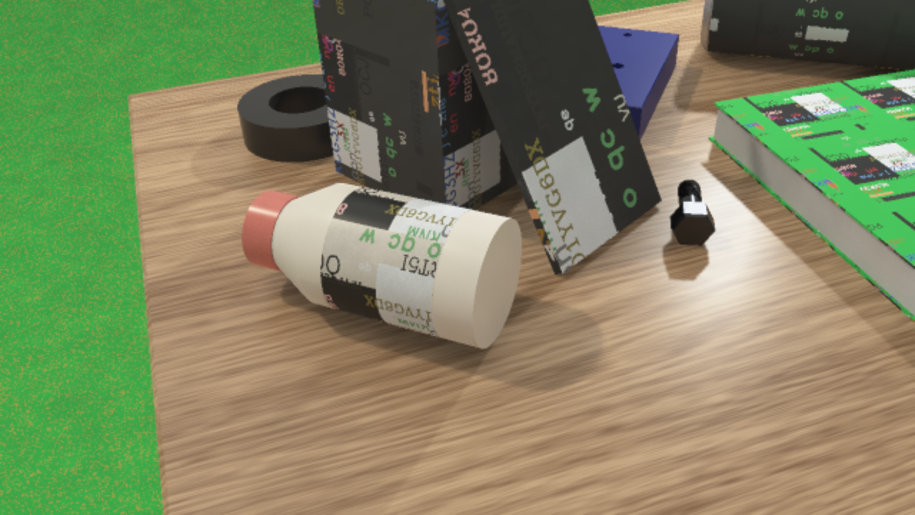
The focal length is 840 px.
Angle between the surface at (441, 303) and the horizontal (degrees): 79 deg
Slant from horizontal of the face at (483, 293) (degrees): 90 deg
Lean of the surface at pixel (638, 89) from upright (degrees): 90 deg
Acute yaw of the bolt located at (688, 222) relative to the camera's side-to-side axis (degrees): 81 deg
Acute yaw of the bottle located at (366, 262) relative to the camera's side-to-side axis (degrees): 24 deg
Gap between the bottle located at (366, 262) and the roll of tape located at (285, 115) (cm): 8.1 cm
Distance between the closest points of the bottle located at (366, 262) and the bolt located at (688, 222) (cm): 7.3 cm
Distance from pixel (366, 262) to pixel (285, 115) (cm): 16.1 cm
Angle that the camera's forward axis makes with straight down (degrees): 54 deg
